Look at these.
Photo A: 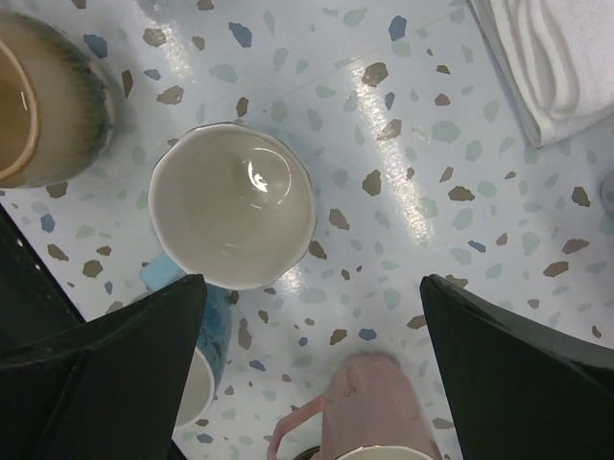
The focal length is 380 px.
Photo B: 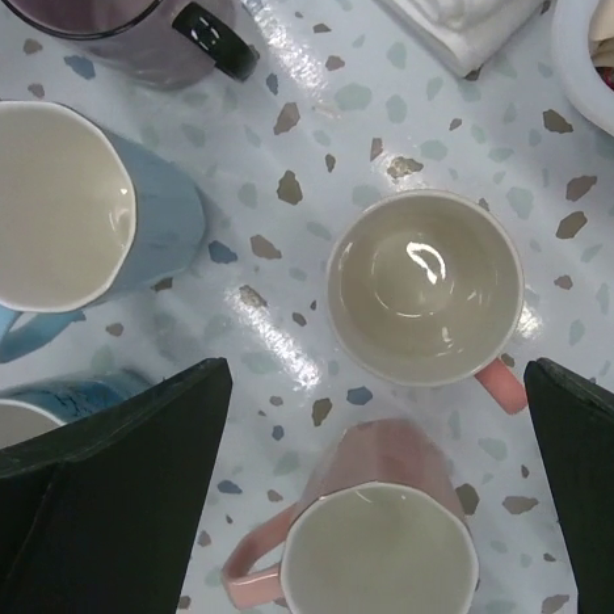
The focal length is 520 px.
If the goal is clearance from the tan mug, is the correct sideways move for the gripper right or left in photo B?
left

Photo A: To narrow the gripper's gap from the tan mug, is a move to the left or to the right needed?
left

